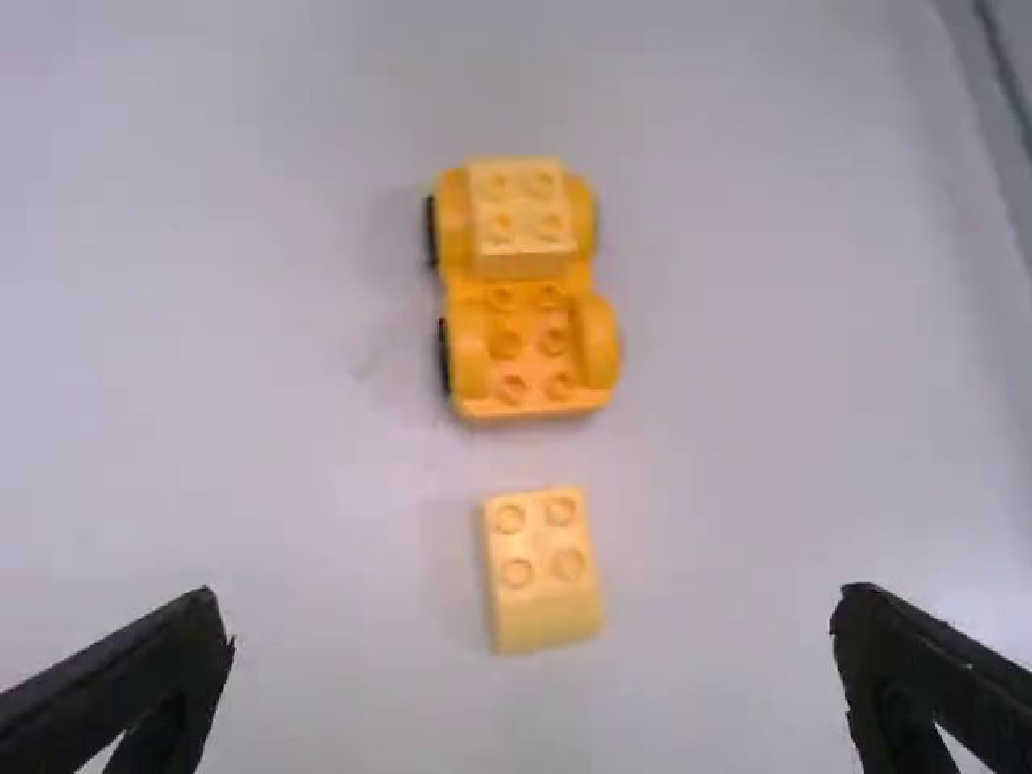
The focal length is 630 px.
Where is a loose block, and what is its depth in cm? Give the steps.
Pixel: (542, 573)
Edge pixels: (530, 490), (550, 647)
Span in pixels = sqrt((550 - 530)**2 + (647 - 490)**2) = 158 px
Actual span ~ 4.8 cm
Depth = focal length * actual span / span in pixels = 630 * 4.8 / 158 = 19.1 cm
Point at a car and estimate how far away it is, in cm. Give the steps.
Pixel: (528, 347)
Edge pixels: (510, 159), (537, 417)
Span in pixels = sqrt((537 - 510)**2 + (417 - 159)**2) = 259 px
Actual span ~ 8.8 cm
Depth = focal length * actual span / span in pixels = 630 * 8.8 / 259 = 21.4 cm
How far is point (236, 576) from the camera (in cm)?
19.6
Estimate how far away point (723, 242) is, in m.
0.264
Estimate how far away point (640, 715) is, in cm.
20.0
